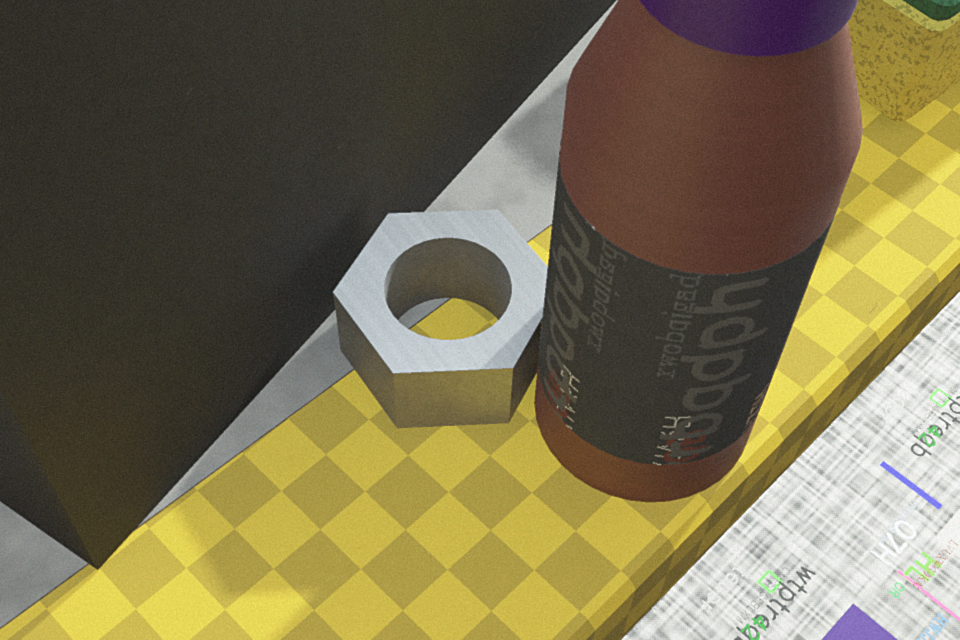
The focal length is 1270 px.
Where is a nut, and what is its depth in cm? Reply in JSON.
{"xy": [441, 270], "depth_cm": 26.2}
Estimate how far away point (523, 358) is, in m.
0.24
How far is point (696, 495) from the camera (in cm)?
24.5
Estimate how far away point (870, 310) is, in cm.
27.1
